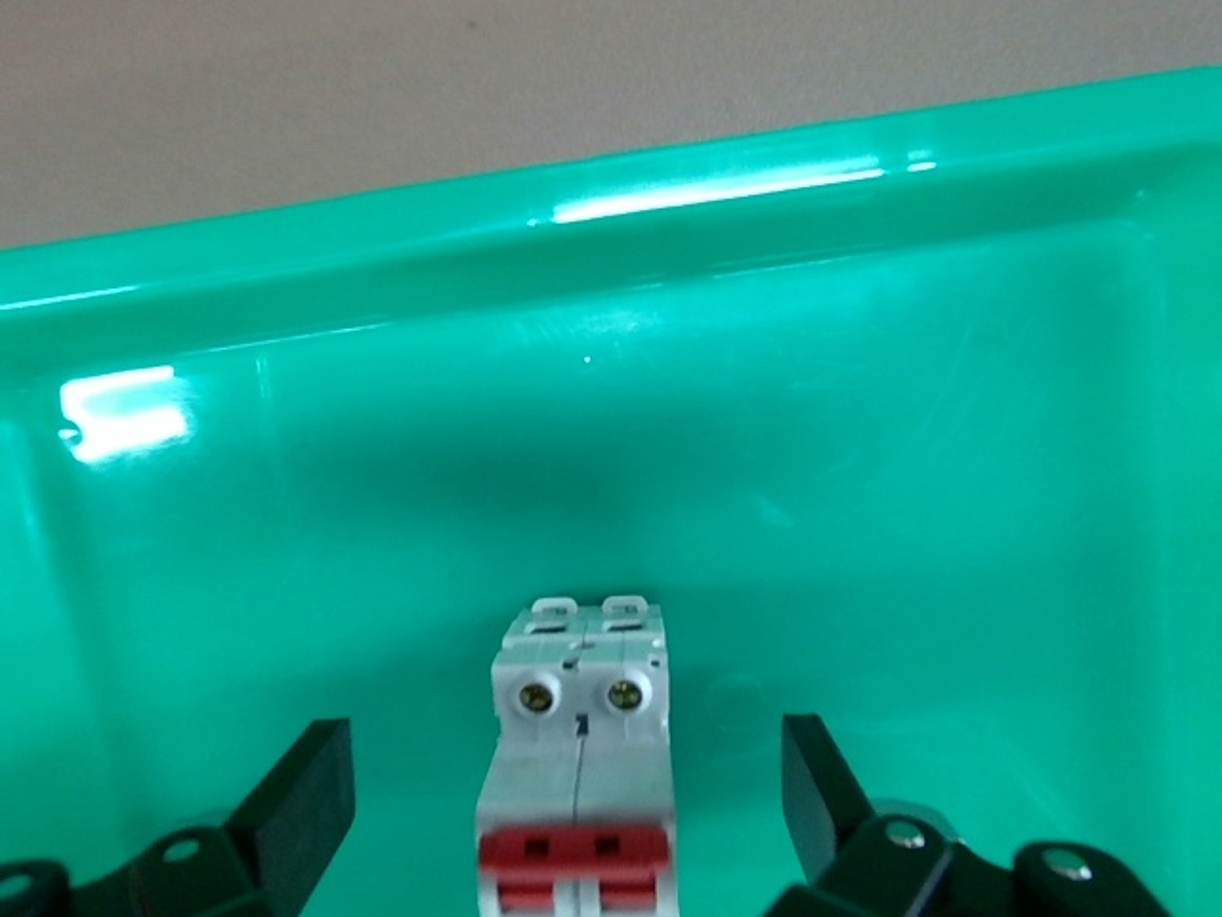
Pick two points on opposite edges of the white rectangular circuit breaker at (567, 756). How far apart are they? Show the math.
Actual span ≈ 3.5 cm
Edge pixels: (493, 756), (671, 756)
Span in the image = 671 - 493 = 178 px
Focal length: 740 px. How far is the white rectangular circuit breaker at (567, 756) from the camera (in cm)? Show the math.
Distance = focal length × actual span / span in the image = 740 × 3.5 / 178 = 14.6 cm
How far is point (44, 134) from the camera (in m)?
0.178
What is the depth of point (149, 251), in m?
0.151
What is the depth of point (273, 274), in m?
0.156
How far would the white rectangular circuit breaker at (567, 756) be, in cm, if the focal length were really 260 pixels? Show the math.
Distance = focal length × actual span / span in the image = 260 × 3.5 / 178 = 5.1 cm
